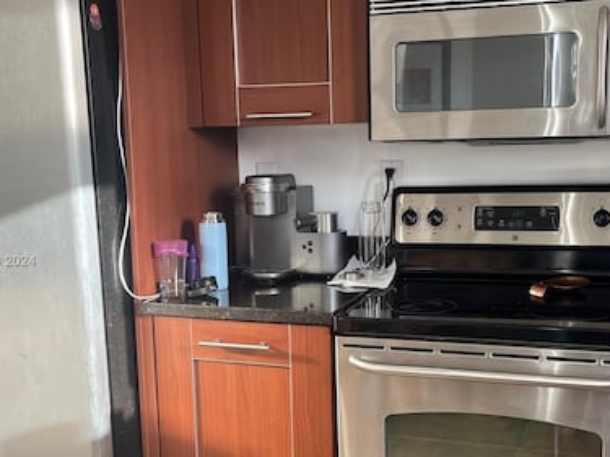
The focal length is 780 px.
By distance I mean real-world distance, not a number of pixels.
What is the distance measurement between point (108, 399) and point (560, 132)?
1354 mm

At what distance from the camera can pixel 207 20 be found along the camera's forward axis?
2315 mm

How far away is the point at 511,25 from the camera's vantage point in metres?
1.95

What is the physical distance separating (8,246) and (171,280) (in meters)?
0.43

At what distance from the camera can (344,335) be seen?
1882mm

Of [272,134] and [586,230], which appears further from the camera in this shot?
[272,134]

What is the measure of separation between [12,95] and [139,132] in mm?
316

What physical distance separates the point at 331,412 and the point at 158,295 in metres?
0.59

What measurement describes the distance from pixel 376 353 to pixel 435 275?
53cm

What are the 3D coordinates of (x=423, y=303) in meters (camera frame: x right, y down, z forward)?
(0.31, 0.19, 1.99)

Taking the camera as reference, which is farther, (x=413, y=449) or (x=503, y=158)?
(x=503, y=158)

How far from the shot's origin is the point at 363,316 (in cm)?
187

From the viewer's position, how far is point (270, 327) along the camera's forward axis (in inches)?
77.7

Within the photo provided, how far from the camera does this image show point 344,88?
2200 mm

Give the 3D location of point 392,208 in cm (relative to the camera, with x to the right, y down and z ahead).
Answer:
(27, -6, 237)

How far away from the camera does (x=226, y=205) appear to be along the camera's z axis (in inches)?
101

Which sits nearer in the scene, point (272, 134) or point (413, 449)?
point (413, 449)

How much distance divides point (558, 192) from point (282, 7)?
0.94 meters

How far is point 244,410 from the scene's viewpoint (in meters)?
2.03

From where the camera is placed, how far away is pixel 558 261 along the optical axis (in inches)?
85.3

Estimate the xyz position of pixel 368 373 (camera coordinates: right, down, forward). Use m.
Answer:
(0.15, 0.35, 1.85)
